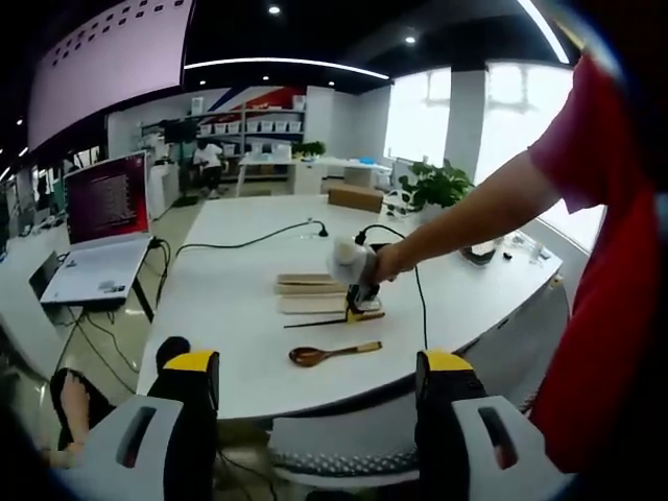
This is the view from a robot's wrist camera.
Between the spot at x=434, y=128 and the spot at x=321, y=206, the more distant from the lens is the spot at x=434, y=128.
The spot at x=239, y=334 appears at a camera distance of 0.40 meters.
Judging by eye, the spot at x=174, y=229 is 2.55 meters from the camera.
